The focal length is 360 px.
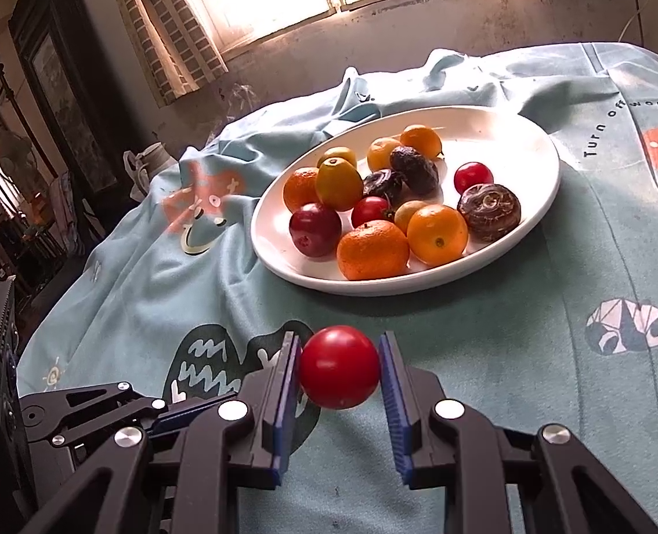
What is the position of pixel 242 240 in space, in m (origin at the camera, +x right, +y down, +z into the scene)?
(-0.084, -0.026, 0.339)

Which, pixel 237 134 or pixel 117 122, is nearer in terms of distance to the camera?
pixel 237 134

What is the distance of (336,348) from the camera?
0.118 m

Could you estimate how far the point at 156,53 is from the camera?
3.031 feet

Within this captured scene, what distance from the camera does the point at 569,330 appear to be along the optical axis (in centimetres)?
15.2

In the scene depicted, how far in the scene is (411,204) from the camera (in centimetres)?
23.5

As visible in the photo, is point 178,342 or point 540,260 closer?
point 540,260

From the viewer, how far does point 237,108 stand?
1.121m

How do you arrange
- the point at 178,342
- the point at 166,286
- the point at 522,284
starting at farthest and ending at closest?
the point at 166,286 → the point at 178,342 → the point at 522,284

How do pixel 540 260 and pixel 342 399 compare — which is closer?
pixel 342 399

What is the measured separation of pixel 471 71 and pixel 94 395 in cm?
58.2

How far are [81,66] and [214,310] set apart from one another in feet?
5.240

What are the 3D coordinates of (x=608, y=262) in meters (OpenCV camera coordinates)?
(0.162, -0.001, 0.161)

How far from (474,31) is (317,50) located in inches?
19.79

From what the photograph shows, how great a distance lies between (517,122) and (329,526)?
0.326m

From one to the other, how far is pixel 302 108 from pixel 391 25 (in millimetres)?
544

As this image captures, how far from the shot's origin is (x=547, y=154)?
0.219 metres

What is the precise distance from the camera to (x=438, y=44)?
2.854ft

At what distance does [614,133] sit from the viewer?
22.6 centimetres

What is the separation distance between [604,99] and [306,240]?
33.1 centimetres

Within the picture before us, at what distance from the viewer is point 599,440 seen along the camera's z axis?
10.7cm

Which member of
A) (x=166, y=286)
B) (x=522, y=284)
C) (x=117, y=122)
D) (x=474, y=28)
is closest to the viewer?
(x=522, y=284)

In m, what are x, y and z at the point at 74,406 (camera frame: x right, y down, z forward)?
(-0.135, 0.075, 0.144)
